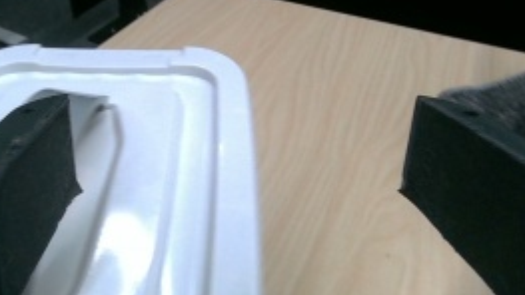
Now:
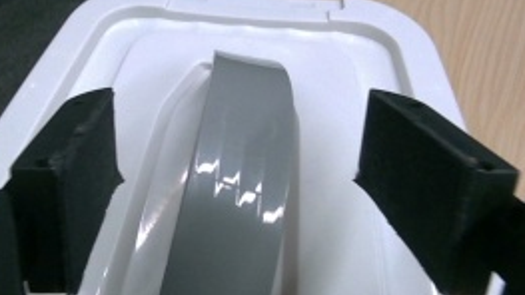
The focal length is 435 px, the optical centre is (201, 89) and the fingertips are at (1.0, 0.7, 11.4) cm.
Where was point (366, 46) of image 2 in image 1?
[198, 85]
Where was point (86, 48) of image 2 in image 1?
out of view
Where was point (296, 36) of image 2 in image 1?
[143, 80]
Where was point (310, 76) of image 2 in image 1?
[145, 112]
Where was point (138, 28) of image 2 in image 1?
[16, 80]
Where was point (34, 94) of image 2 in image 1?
out of view
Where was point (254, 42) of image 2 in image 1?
[109, 86]
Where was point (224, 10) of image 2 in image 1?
[88, 63]
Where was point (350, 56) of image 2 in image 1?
[182, 93]
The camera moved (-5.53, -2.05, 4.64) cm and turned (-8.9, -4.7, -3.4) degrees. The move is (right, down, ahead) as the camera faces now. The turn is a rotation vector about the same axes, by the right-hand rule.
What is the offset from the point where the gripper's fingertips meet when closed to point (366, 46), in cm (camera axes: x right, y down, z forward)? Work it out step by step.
Same point in image 1: (198, 85)
Lens distortion: small
Corrected for the turn = (198, 85) rotated by (8.9, 4.7, 3.4) degrees = (236, 18)
Disparity in x = 236 - 366 = -130 px
Pixels from centre = 236 - 201 = 35 px
Depth = (focal length * move right - pixels from centre * move ahead) / disparity = (435 * (-5.53) - 35 * 4.64) / (-130) = (-2405.55 - 162.4) / (-130) = -2567.95 / (-130) = 19.8 cm
Right of the camera = (x - centre x) * depth / focal length = (366 - 201) * 19.8 / 435 = 7.5 cm
Down from the camera = (y - centre y) * depth / focal length = (46 - 89) * 19.8 / 435 = -2.0 cm
Offset = (right, down, depth) - fingertips = (7.5, -2.0, 19.8) - (1.0, 0.7, 11.4) = (6.5, -2.7, 8.4) cm
Between the fingers? no
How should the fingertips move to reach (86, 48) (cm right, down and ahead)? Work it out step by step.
Same point in image 1: out of view, so can't triangulate
Depth ≈ 19.6 cm
Right of the camera = (x - centre x) * depth / focal length = (86 - 201) * 19.6 / 435 = -5.2 cm
Down from the camera = (y - centre y) * depth / focal length = (48 - 89) * 19.6 / 435 = -1.8 cm
Offset = (right, down, depth) - fingertips = (-5.2, -1.8, 19.6) - (1.0, 0.7, 11.4) = (-6.2, -2.5, 8.2) cm
Between the fingers? no
